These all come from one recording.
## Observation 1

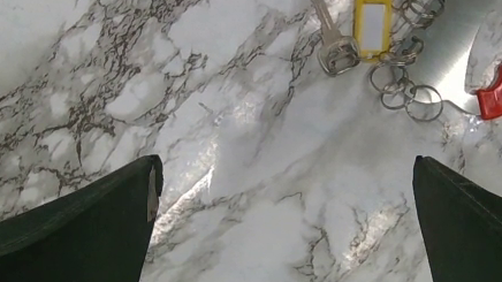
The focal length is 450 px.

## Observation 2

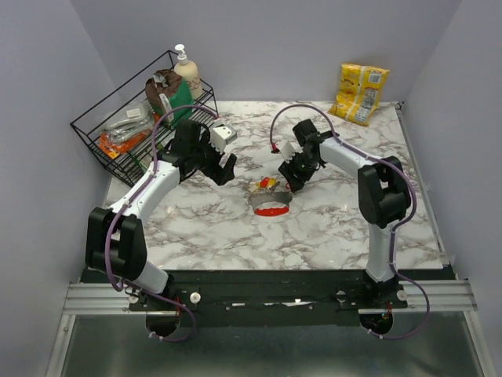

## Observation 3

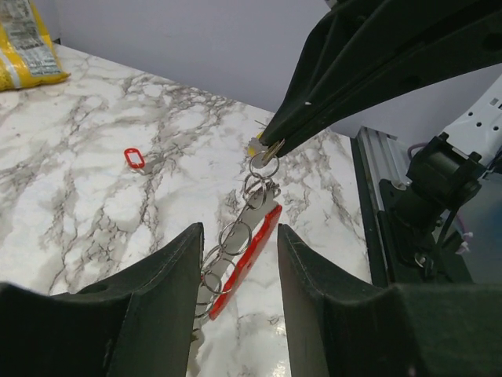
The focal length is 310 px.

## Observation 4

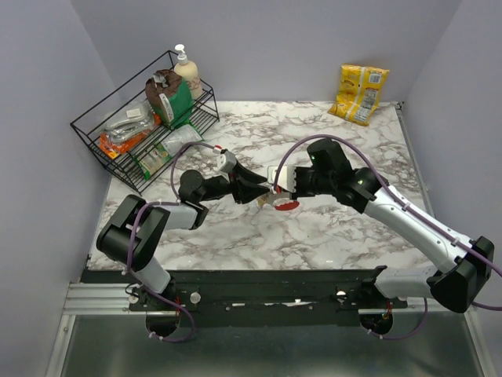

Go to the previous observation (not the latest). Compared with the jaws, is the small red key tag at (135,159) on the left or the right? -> Left
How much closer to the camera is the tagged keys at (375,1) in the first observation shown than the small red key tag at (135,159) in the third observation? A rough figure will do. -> 17 cm
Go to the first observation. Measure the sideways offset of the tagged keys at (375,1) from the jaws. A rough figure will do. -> 5 cm to the right
